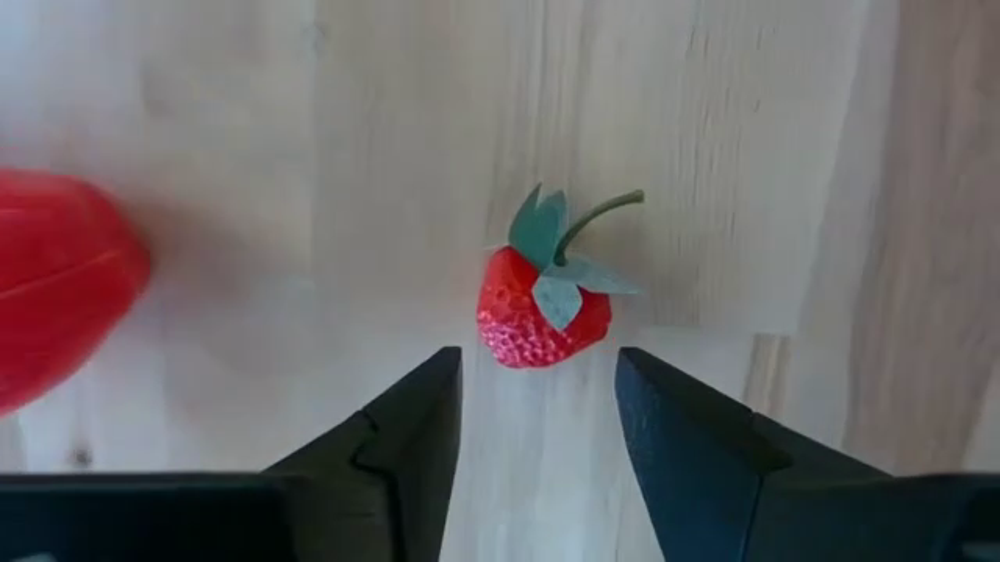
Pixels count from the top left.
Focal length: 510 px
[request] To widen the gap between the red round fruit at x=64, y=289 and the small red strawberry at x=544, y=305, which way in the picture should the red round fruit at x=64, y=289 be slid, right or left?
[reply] Left.
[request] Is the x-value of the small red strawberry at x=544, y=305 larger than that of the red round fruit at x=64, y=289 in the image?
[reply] Yes.
